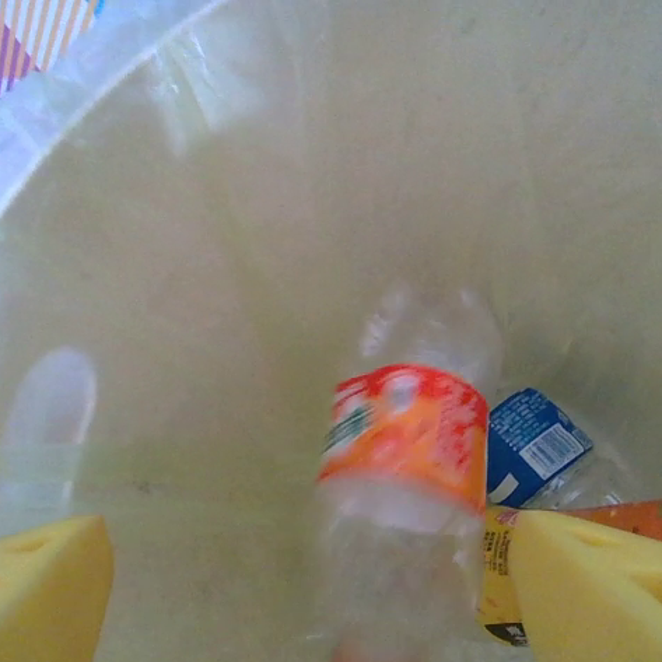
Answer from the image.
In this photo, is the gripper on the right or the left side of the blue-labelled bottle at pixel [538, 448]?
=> left
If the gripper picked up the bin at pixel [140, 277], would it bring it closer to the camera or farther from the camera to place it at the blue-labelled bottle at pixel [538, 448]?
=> farther
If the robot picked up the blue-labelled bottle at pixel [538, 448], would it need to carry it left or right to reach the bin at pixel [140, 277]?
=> left
